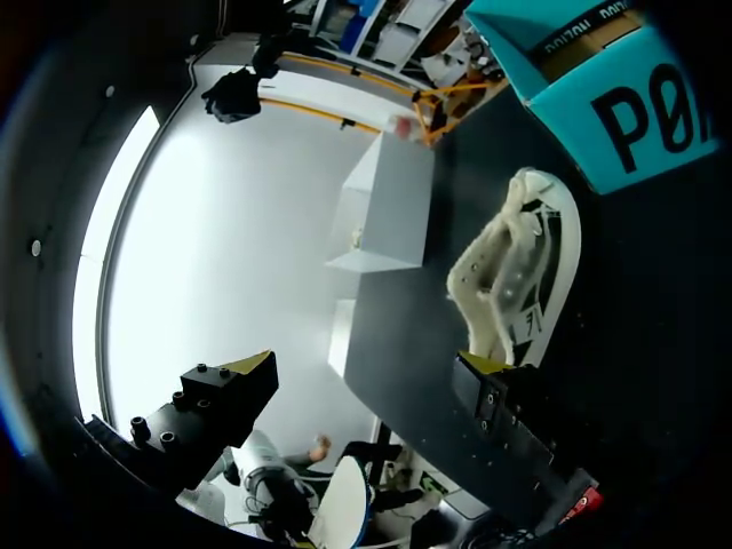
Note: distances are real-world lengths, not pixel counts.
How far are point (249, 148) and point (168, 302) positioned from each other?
4.414 feet

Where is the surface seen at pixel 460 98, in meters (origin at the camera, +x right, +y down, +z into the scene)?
(0.773, -1.449, 1.535)

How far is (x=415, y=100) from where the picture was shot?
1.597 m

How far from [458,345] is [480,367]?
0.283m

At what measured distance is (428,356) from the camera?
409mm

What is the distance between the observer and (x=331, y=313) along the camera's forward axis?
5.592 feet

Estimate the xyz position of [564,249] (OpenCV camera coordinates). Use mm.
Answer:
(196, -22, 182)

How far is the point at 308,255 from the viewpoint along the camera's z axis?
1.689 metres

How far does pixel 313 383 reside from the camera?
1.608m

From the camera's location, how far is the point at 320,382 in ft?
5.326

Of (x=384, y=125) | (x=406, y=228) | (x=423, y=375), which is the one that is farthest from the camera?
(x=384, y=125)

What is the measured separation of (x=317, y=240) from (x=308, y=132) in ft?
3.179

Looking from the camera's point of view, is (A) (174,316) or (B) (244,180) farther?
(B) (244,180)

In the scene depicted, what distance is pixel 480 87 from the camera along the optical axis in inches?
52.00

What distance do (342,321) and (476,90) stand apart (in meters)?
2.052

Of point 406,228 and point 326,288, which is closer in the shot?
point 406,228

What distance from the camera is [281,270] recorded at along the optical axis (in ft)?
5.318

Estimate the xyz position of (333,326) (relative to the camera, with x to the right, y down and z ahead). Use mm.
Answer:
(-248, 391, 1694)

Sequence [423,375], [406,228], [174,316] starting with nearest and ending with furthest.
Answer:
[423,375]
[406,228]
[174,316]

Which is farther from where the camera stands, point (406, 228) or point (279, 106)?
point (279, 106)

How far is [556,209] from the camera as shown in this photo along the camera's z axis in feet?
0.597

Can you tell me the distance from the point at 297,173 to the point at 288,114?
632mm

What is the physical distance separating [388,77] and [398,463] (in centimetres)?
332.0
